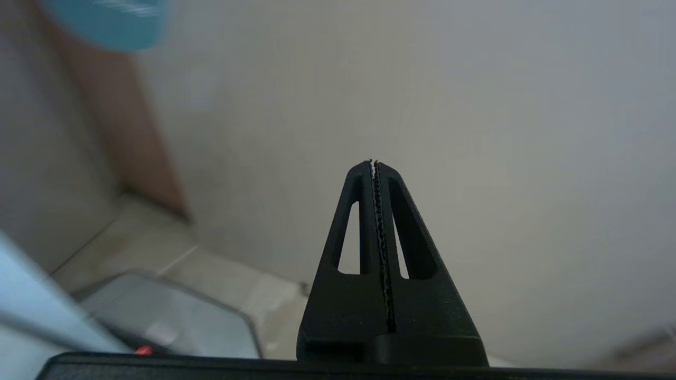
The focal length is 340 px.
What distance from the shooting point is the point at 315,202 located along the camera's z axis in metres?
0.60

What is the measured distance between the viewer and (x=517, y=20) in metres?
0.31

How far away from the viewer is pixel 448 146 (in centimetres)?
42.9

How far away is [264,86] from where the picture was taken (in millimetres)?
457

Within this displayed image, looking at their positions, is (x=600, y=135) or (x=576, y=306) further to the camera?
(x=576, y=306)

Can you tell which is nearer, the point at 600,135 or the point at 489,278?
the point at 600,135

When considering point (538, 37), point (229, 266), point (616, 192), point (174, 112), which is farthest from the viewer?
point (229, 266)

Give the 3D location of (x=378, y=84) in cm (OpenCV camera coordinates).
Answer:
(4.7, -12.5, 39.9)

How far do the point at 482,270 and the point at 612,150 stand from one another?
29.1 cm

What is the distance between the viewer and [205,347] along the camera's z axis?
545 millimetres

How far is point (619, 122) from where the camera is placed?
1.117ft

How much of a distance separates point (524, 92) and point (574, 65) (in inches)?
1.86

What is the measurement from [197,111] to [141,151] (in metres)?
0.31

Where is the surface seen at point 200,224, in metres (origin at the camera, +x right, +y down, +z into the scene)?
(-0.325, 0.076, 0.801)

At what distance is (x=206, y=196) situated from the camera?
28.05 inches

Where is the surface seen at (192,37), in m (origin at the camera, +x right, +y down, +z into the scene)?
(-0.190, -0.199, 0.440)

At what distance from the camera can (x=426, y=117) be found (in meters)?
0.41

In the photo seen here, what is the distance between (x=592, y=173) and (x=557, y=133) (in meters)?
0.07

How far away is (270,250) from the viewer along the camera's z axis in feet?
2.54

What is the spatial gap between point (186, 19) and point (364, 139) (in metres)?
0.27

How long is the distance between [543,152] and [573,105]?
0.06 meters

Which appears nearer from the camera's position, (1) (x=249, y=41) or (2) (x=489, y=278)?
(1) (x=249, y=41)

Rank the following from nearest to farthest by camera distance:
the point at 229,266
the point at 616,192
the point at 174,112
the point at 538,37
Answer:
1. the point at 538,37
2. the point at 616,192
3. the point at 174,112
4. the point at 229,266
